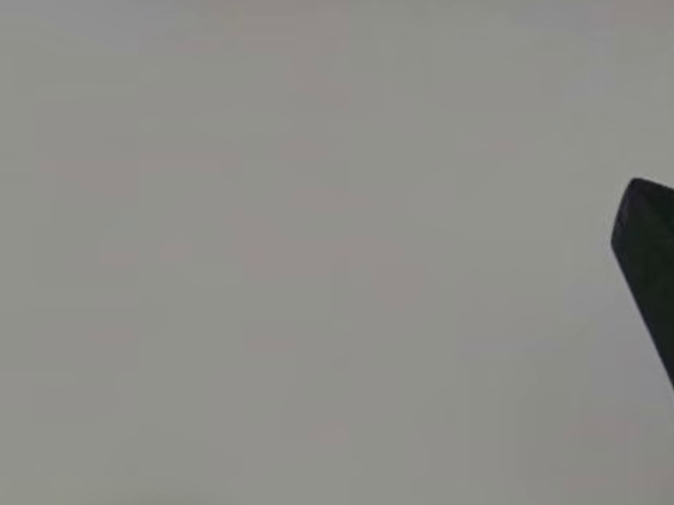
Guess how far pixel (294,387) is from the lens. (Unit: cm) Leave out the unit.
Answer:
25.2
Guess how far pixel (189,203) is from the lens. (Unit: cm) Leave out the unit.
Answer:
29.7
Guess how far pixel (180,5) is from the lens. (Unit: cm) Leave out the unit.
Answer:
37.6
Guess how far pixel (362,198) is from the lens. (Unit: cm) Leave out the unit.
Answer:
30.5
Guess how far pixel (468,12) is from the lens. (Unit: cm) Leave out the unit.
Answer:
38.5
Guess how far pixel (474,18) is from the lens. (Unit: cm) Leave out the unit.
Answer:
38.2
